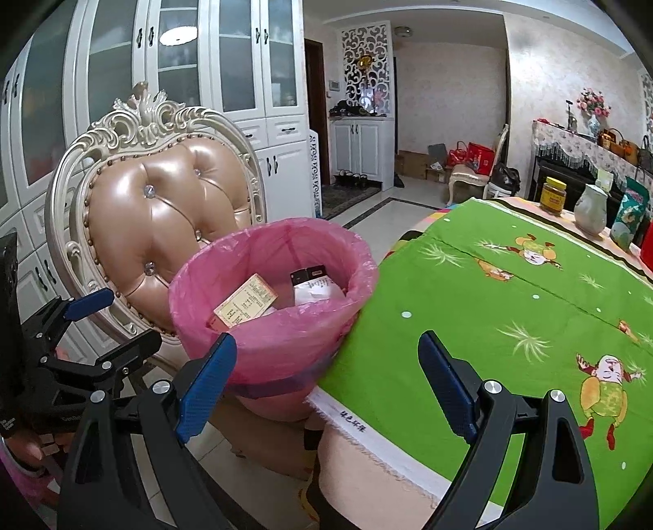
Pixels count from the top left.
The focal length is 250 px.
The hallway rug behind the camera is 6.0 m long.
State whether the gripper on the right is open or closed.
Open
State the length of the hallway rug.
The hallway rug is 6.0 m long.
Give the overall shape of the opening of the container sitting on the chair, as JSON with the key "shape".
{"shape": "round"}
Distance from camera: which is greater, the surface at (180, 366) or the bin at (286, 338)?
The surface at (180, 366).
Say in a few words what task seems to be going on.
Putting trash into a bin
